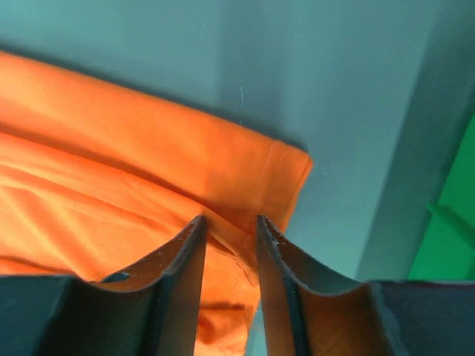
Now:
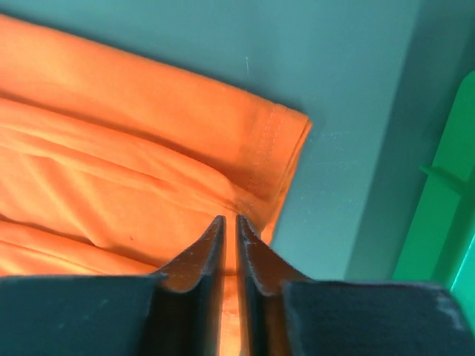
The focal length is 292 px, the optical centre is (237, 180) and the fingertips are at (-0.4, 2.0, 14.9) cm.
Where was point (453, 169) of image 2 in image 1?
[461, 212]
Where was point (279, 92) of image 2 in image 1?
[278, 128]
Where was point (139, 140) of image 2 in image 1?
[126, 176]
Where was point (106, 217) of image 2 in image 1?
[94, 251]
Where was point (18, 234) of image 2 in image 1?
out of view
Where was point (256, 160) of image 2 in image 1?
[252, 198]
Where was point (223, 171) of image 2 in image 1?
[217, 210]
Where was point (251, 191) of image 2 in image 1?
[248, 231]
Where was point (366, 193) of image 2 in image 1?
[368, 229]
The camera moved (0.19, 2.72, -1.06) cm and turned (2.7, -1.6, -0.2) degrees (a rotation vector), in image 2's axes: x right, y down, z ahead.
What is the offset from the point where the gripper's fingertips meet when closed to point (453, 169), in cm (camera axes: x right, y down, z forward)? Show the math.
Same point in image 1: (461, 212)
Lens distortion: small
Without the rotation = (461, 212) rotated by (-2.7, 1.6, 0.2) degrees = (476, 228)
Disparity in y = 228 - 169 = 59 px
Pixels from centre = 228 - 180 = 48 px
Depth = (focal length * move down - pixels from centre * move ahead) / disparity = (292 * 2.72 - 48 * (-1.06)) / 59 = (794.24 - (-50.88)) / 59 = 845.12 / 59 = 14.3 cm
Right of the camera = (x - centre x) * depth / focal length = (453 - 237) * 14.3 / 292 = 10.6 cm
Down from the camera = (y - centre y) * depth / focal length = (169 - 180) * 14.3 / 292 = -0.5 cm
From the fingertips = (right, down, depth) - fingertips = (10.6, -0.5, 14.3) - (-0.4, 2.0, 14.9) = (11.0, -2.5, -0.6) cm
If I closed now, would that point be between the fingertips? no
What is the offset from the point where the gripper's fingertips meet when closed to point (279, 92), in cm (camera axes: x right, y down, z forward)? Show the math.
Same point in image 1: (278, 128)
Lens distortion: small
Without the rotation = (278, 128) rotated by (-2.7, 1.6, 0.2) degrees = (286, 142)
Disparity in y = 142 - 92 = 50 px
Pixels from centre = 142 - 180 = -38 px
Depth = (focal length * move down - pixels from centre * move ahead) / disparity = (292 * 2.72 - (-38) * (-1.06)) / 50 = (794.24 - 40.28) / 50 = 753.96 / 50 = 15.1 cm
Right of the camera = (x - centre x) * depth / focal length = (279 - 237) * 15.1 / 292 = 2.2 cm
Down from the camera = (y - centre y) * depth / focal length = (92 - 180) * 15.1 / 292 = -4.6 cm
From the fingertips = (right, down, depth) - fingertips = (2.2, -4.6, 15.1) - (-0.4, 2.0, 14.9) = (2.6, -6.6, 0.2) cm
If I closed now, would that point be between the fingertips? no
